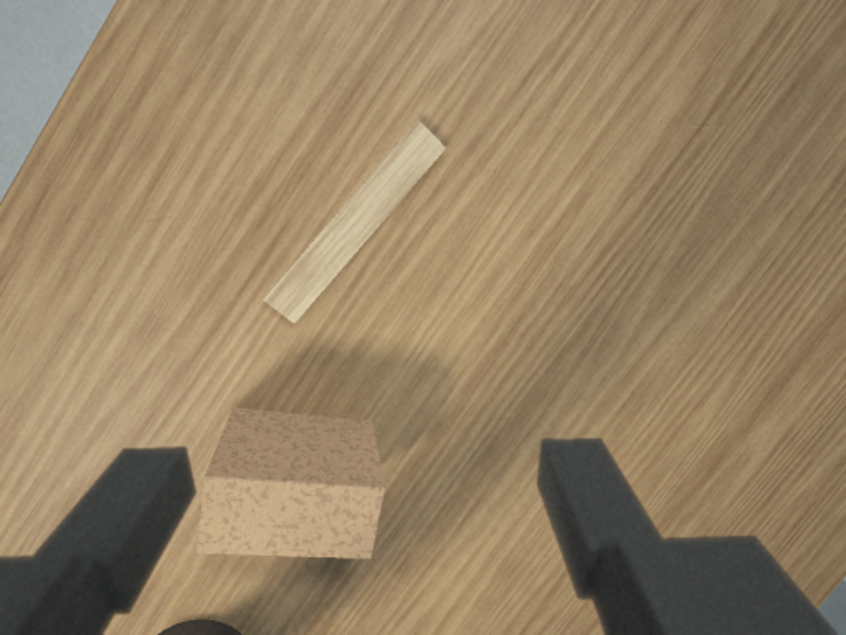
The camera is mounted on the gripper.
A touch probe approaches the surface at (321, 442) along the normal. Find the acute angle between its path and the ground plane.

0 deg.

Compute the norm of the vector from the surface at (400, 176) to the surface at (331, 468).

8 inches.

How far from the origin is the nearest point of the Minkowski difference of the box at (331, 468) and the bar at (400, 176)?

3 inches.

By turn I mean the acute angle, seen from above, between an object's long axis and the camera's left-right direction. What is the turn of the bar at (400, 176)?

48 deg.

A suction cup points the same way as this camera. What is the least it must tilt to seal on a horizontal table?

19 deg.

